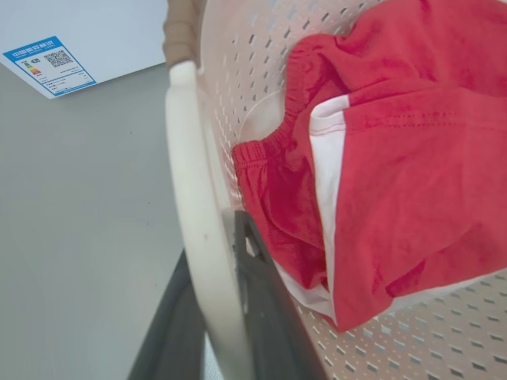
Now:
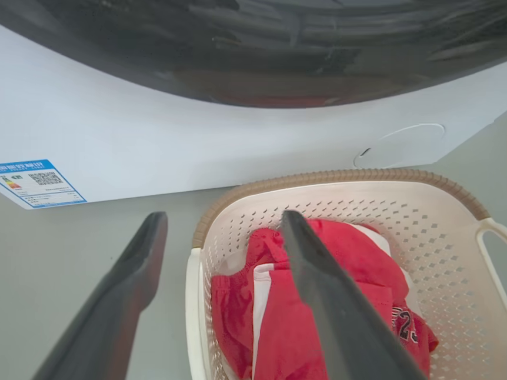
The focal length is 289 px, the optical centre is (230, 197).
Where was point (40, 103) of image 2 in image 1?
out of view
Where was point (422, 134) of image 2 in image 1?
out of view
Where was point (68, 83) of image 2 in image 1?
out of view
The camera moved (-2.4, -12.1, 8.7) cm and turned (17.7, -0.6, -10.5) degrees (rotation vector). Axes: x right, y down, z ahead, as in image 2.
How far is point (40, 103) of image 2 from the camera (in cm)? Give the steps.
In image 1: out of view, so can't triangulate
Estimated depth: about 20.4 cm
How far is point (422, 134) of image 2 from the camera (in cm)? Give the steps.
In image 1: out of view, so can't triangulate
Estimated depth: about 29.8 cm
